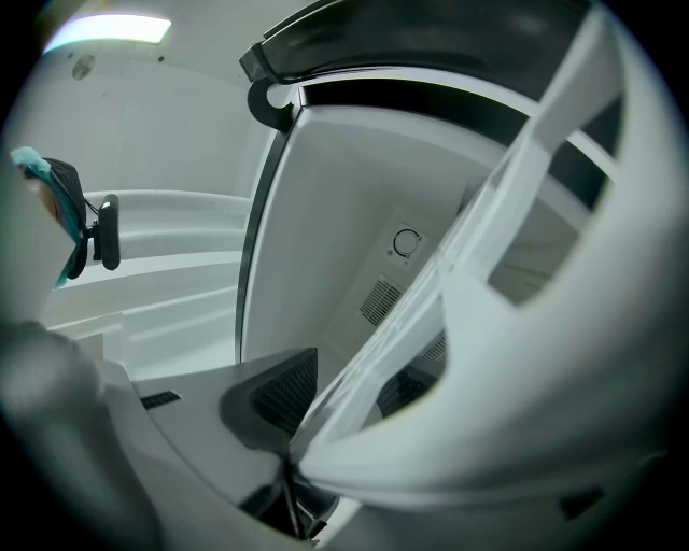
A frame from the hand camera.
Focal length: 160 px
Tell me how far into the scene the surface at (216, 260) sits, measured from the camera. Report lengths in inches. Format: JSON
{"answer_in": 32.6}
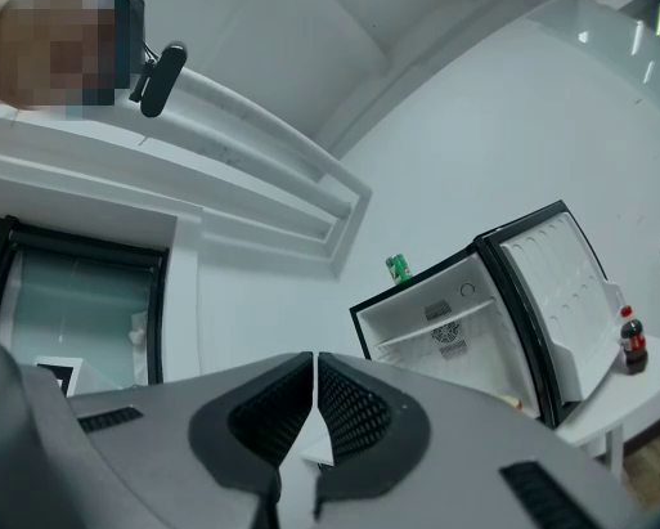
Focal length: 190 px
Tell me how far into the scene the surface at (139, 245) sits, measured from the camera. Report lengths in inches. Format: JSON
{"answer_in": 28.2}
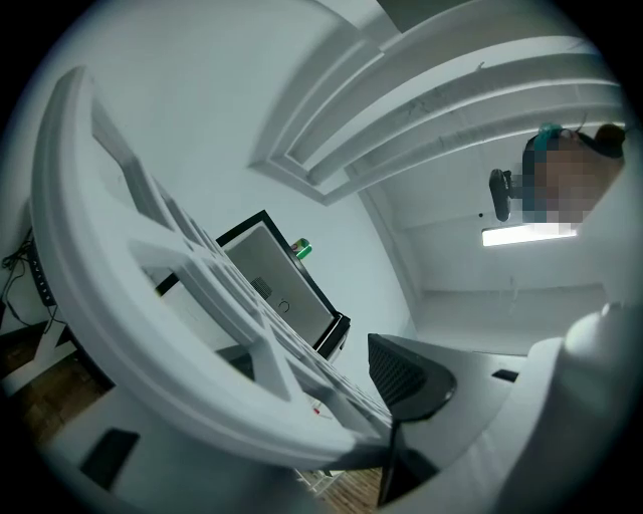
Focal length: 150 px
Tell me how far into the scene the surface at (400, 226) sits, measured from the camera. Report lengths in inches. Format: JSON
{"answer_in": 80.3}
